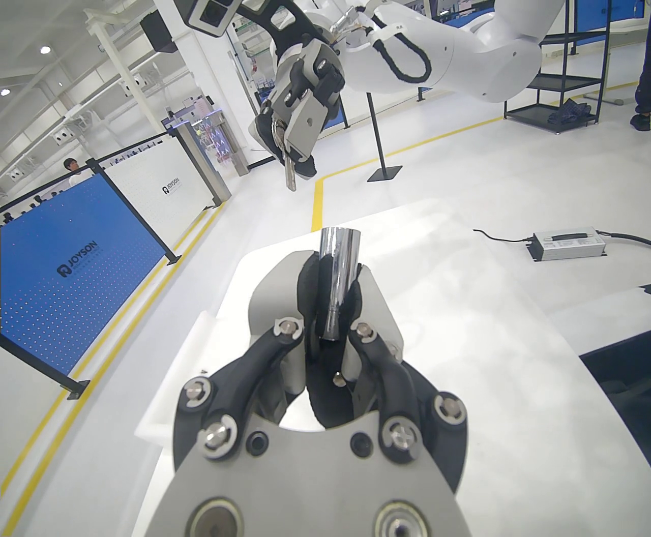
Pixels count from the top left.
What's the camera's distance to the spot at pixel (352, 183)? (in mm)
2592 millimeters
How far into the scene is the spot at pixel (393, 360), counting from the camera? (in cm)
7.8 centimeters
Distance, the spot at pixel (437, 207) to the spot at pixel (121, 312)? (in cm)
266.8 centimeters
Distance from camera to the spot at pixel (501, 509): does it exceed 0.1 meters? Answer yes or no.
yes
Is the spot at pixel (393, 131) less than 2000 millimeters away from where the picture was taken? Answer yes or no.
no
